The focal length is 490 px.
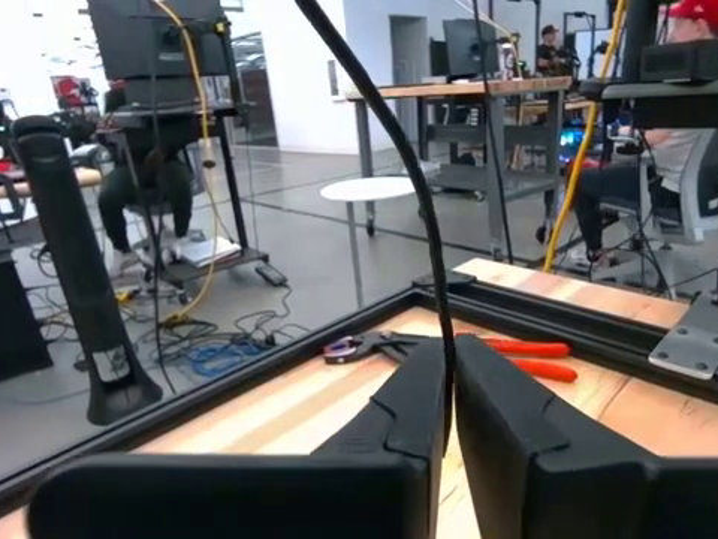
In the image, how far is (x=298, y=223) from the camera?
3.980 m

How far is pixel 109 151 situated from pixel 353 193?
1.507m

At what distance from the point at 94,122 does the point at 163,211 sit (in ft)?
1.890

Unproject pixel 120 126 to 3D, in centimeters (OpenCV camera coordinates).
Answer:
(-114.2, -68.8, 246.0)

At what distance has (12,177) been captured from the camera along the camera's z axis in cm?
192.5

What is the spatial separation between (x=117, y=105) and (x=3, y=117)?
18.59 inches

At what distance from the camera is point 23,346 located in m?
2.128

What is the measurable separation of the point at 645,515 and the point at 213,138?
287.1 cm

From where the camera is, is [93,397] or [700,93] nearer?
[700,93]

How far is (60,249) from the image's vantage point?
1.638 metres

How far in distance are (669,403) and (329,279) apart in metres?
2.490

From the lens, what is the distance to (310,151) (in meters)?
5.826

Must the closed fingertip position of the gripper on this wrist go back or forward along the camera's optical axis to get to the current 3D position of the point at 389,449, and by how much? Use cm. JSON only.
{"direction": "back", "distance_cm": 5.0}

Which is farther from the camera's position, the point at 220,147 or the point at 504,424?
the point at 220,147

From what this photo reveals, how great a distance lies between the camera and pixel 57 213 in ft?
5.224

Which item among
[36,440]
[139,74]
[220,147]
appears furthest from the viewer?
[220,147]

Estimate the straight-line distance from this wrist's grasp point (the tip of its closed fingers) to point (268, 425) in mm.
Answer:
363

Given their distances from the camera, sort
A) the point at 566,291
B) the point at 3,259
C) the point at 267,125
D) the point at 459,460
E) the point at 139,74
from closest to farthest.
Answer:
the point at 459,460, the point at 566,291, the point at 3,259, the point at 139,74, the point at 267,125

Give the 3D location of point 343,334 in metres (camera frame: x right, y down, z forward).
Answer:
(-0.017, 0.075, 0.561)

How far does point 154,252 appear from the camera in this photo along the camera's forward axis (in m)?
2.801

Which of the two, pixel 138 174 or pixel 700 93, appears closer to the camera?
pixel 700 93

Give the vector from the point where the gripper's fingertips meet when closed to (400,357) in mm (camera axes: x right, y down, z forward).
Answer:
(22, 71, 398)

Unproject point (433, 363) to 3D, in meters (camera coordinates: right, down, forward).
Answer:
(0.014, 0.017, 0.088)

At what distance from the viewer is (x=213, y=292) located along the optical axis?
281.1 centimetres

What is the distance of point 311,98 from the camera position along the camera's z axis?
18.300 feet

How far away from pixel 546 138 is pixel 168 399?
2.906 m

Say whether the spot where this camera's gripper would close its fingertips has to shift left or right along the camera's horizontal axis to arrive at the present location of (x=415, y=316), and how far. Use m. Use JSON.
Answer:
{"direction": "right", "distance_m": 0.049}
